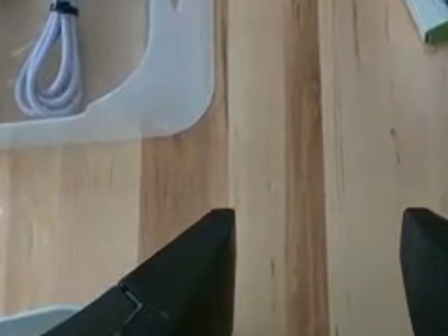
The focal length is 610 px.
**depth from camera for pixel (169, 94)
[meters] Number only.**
0.250

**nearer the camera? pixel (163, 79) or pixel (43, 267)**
pixel (163, 79)

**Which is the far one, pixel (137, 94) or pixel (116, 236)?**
pixel (116, 236)

